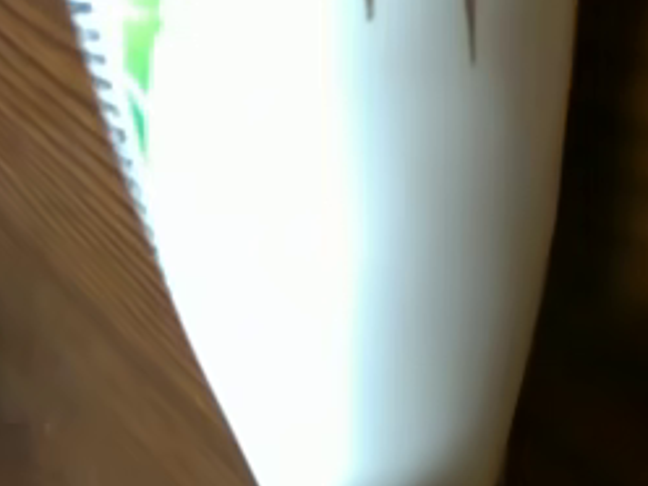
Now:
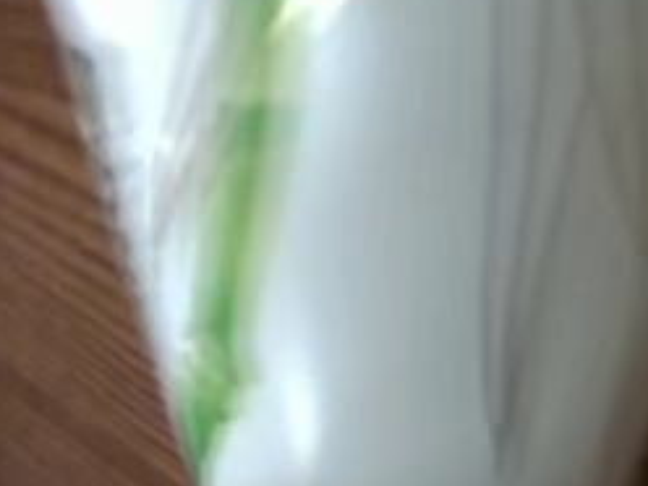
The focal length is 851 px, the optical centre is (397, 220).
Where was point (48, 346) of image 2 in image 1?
[101, 265]
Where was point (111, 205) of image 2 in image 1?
hidden
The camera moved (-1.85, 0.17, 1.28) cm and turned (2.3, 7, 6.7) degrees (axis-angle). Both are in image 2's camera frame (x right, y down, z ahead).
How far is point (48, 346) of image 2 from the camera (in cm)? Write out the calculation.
Same point in image 1: (101, 265)
Lens distortion: small
Corrected for the turn = (101, 265) rotated by (-2.3, -7, -6.7) degrees = (-13, 345)
Parallax in x = -13 - 48 = -61 px
Pixels from centre = -13 - 397 = -410 px
Depth = (focal length * move right - pixels from centre * move ahead) / parallax = (851 * (-1.85) - (-410) * 1.28) / (-61) = (-1574.35 - (-524.8)) / (-61) = -1049.55 / (-61) = 17.2 cm
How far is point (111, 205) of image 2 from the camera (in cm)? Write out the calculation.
Same point in image 1: hidden, so can't triangulate
Depth ~ 14.1 cm
